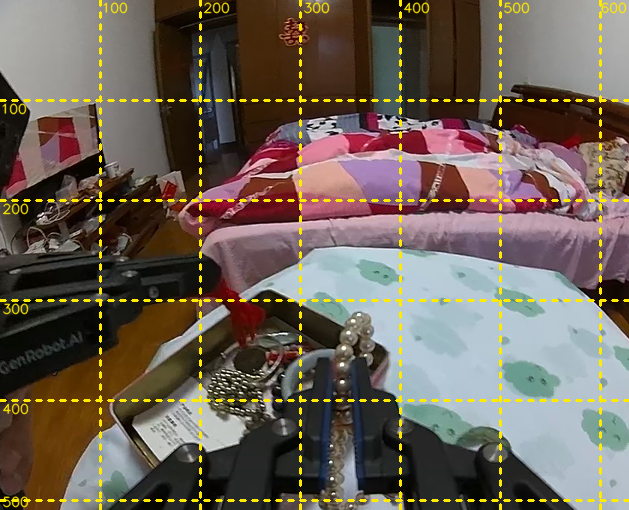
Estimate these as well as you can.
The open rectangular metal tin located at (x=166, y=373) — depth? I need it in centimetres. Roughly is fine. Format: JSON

{"result_cm": 23}

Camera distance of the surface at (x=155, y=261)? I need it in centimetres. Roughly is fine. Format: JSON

{"result_cm": 13}

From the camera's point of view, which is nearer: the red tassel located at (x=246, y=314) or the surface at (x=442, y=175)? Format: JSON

{"result": "red tassel located at (x=246, y=314)"}

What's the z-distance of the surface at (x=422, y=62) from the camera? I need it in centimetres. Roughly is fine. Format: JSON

{"result_cm": 268}

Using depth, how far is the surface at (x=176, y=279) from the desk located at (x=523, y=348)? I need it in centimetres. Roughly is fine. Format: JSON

{"result_cm": 33}

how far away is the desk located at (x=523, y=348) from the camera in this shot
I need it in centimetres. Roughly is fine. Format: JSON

{"result_cm": 26}

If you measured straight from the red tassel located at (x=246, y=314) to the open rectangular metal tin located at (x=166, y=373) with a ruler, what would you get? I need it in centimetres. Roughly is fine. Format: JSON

{"result_cm": 13}

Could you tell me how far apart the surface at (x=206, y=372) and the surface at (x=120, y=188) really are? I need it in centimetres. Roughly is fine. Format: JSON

{"result_cm": 201}

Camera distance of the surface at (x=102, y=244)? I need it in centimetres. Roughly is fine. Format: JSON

{"result_cm": 154}

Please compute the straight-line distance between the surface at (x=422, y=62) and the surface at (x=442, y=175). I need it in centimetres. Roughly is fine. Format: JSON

{"result_cm": 261}

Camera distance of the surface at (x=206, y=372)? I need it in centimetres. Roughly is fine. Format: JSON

{"result_cm": 27}

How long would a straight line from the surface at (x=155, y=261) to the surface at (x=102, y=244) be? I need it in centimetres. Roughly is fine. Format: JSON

{"result_cm": 186}

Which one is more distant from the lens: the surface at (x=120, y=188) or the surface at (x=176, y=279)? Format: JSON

{"result": "surface at (x=120, y=188)"}

